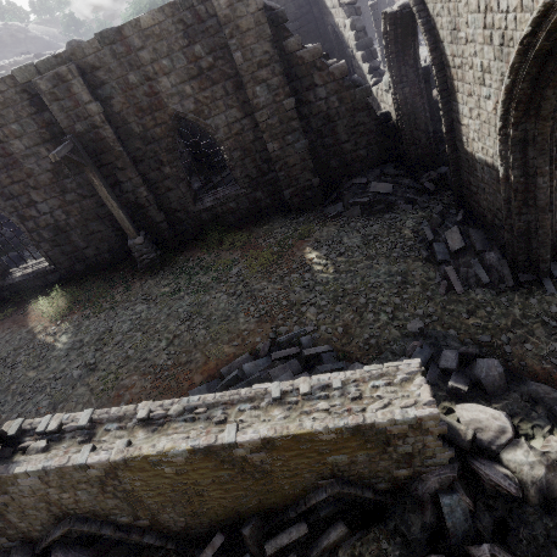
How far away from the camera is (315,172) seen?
1332 cm

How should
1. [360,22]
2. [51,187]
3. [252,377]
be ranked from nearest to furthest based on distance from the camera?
[252,377], [51,187], [360,22]

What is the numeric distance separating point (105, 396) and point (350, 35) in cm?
1558

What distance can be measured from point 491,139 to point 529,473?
5.90 meters

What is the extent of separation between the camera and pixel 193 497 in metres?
6.27

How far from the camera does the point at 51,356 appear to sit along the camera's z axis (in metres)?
11.4

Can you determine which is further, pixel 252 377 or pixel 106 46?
pixel 106 46

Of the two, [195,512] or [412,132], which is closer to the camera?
[195,512]

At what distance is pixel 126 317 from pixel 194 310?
2.31 meters

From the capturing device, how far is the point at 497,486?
581 cm

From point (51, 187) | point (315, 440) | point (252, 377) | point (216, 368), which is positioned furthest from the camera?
point (51, 187)

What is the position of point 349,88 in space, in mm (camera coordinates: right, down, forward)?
(2320, -6242, 12019)

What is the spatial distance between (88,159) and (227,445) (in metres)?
9.80

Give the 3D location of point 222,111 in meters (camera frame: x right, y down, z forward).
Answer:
(-1.78, -5.38, 12.12)

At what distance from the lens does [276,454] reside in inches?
223

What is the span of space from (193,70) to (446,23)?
735 cm

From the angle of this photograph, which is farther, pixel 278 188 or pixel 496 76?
pixel 278 188

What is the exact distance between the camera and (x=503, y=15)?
18.1ft

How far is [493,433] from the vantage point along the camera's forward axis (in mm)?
6149

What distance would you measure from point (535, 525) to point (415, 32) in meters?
11.4

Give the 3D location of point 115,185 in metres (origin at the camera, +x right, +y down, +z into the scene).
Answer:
(-5.34, -3.11, 12.97)

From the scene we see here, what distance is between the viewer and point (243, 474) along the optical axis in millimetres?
5976

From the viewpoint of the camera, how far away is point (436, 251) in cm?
952
